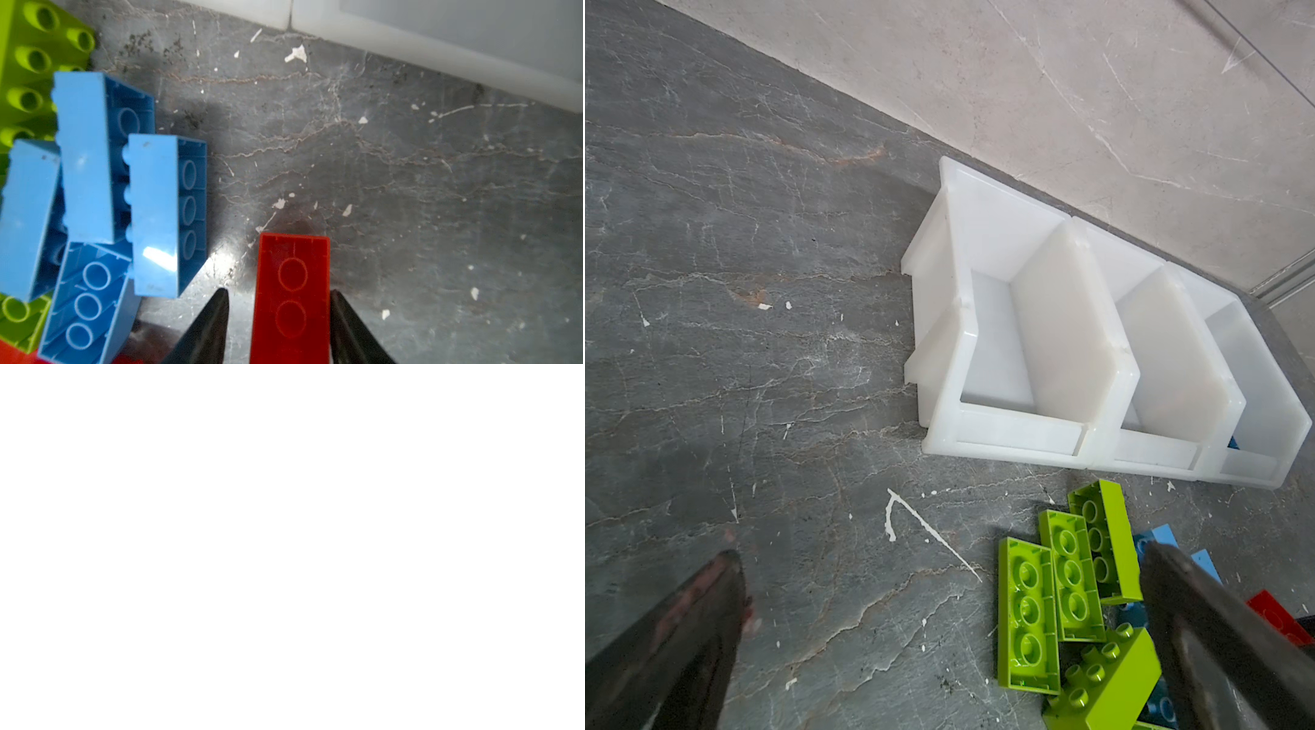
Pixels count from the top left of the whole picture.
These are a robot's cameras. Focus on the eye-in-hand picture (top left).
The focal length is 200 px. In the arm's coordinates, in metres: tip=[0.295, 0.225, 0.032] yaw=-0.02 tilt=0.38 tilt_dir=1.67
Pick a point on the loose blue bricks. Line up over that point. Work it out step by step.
Loose blue bricks: pixel (158, 205)
Where the gripper would land: (278, 298)
Error right in the image ≈ -0.048 m
Error up in the image ≈ 0.042 m
Image right, in the arm's axes = (cos(yaw), sin(yaw)) = (cos(-0.02), sin(-0.02)) = (1.000, -0.020)
Image up, in the arm's axes = (-sin(yaw), cos(yaw)) = (0.020, 1.000)
Move = error right × image right + error up × image up = -0.048 × (1.000, -0.020) + 0.042 × (0.020, 1.000) = (-0.047, 0.043) m
New position = tip + move = (0.295, 0.225) + (-0.047, 0.043) = (0.248, 0.268) m
Distance to move = √((-0.047)² + 0.043²) = 0.064 m
Already lined up (within 0.02 m)? 0.064 ≥ 0.02, so no
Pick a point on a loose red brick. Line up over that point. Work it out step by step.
Loose red brick: pixel (293, 284)
Where the gripper would land: (278, 298)
Error right in the image ≈ 0.007 m
Error up in the image ≈ 0.010 m
Image right, in the arm's axes = (cos(yaw), sin(yaw)) = (cos(-0.02), sin(-0.02)) = (1.000, -0.020)
Image up, in the arm's axes = (-sin(yaw), cos(yaw)) = (0.020, 1.000)
Move = error right × image right + error up × image up = 0.007 × (1.000, -0.020) + 0.010 × (0.020, 1.000) = (0.007, 0.010) m
New position = tip + move = (0.295, 0.225) + (0.007, 0.010) = (0.302, 0.235) m
Distance to move = √(0.007² + 0.010²) = 0.012 m
Already lined up (within 0.02 m)? 0.012 < 0.02, so yes
